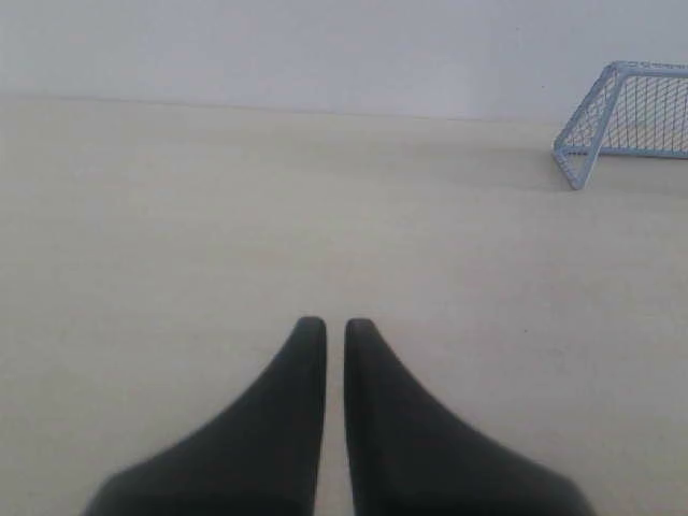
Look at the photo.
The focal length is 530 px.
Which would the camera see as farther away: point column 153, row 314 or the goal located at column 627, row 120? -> The goal located at column 627, row 120.
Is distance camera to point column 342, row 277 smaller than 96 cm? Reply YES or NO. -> YES.
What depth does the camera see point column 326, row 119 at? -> 66.6 cm.
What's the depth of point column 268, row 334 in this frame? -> 35.9 cm.
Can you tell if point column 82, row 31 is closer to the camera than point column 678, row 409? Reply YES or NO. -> NO.
